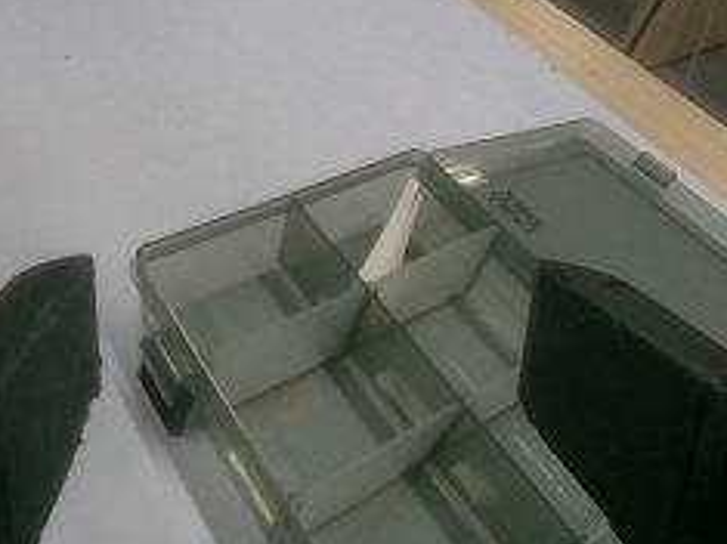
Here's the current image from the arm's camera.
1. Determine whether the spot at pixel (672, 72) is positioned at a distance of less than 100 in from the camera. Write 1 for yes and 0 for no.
1
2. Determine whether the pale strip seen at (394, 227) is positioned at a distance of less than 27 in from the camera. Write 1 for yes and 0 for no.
1
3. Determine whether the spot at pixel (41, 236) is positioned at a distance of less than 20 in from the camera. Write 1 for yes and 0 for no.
1
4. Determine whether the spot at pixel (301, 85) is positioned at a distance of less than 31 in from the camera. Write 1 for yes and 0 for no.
1
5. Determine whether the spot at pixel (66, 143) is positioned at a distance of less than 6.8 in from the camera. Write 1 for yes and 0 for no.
0
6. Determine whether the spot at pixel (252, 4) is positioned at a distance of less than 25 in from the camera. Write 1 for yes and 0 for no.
1
